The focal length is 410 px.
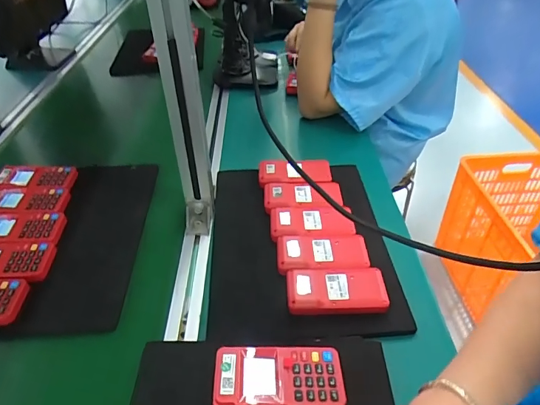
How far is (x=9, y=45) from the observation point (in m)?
1.052

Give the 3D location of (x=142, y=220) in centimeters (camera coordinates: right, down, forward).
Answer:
(-18.8, 2.7, 61.8)

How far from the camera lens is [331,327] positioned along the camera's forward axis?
48.8 cm

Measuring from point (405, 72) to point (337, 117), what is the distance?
0.170 metres

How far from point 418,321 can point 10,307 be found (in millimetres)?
524

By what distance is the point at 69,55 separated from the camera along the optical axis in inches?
48.05

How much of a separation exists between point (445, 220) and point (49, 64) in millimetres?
1343

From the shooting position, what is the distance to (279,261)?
0.550 metres

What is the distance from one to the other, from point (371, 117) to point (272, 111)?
0.260 metres

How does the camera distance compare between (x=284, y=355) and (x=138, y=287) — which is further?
(x=138, y=287)

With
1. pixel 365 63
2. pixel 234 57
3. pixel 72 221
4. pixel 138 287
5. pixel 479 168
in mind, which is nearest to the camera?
pixel 138 287

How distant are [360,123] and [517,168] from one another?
785 mm

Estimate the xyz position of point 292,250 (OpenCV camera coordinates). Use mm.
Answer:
(30, 65, 556)

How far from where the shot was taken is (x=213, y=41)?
104.2 cm

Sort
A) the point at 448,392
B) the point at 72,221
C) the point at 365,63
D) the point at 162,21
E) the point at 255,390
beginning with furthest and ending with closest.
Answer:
the point at 365,63
the point at 72,221
the point at 162,21
the point at 255,390
the point at 448,392

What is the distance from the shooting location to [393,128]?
0.907 metres

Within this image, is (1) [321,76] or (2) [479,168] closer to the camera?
(1) [321,76]

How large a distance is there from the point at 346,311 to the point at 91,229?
383 mm

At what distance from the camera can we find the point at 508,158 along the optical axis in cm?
126.6

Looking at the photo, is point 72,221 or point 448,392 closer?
point 448,392

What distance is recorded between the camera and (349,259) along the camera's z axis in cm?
54.6

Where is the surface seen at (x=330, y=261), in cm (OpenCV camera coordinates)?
(8.0, 7.8, 54.1)

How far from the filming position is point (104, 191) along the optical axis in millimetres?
666
